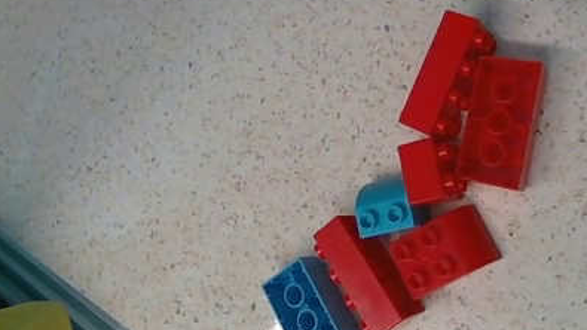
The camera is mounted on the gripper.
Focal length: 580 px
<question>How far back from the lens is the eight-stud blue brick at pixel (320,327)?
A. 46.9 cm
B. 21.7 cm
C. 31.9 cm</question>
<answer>C. 31.9 cm</answer>
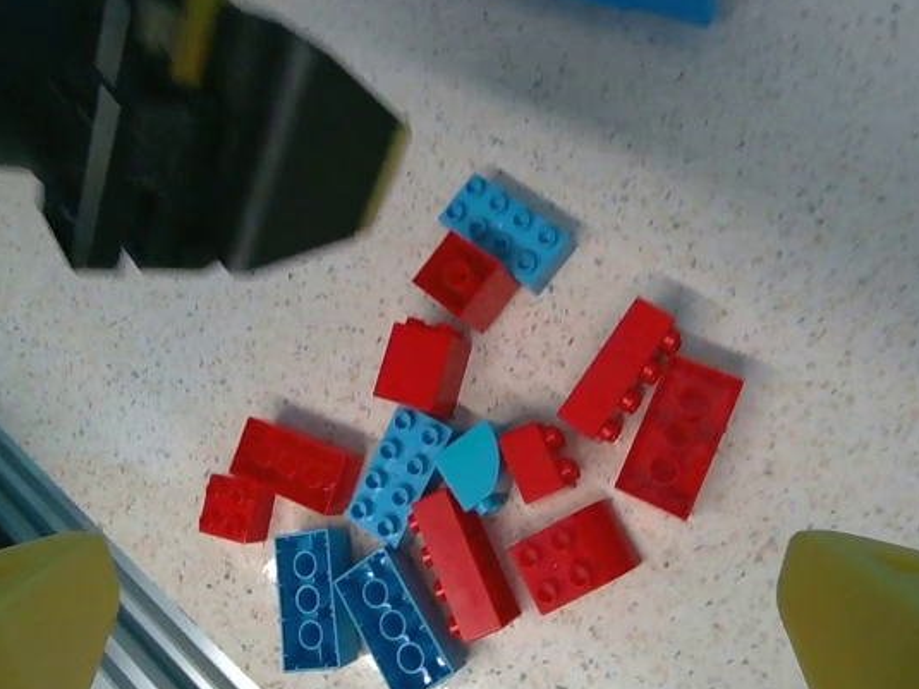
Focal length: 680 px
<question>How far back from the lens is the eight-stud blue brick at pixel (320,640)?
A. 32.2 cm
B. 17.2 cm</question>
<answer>A. 32.2 cm</answer>
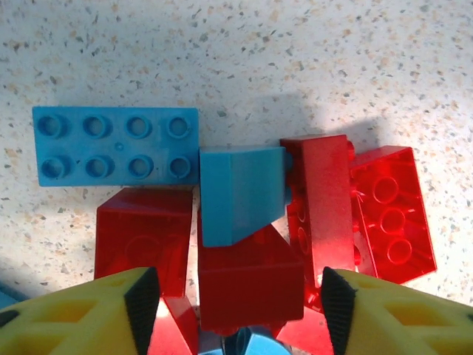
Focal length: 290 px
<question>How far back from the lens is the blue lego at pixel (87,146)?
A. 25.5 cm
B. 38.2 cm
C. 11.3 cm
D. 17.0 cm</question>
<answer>C. 11.3 cm</answer>
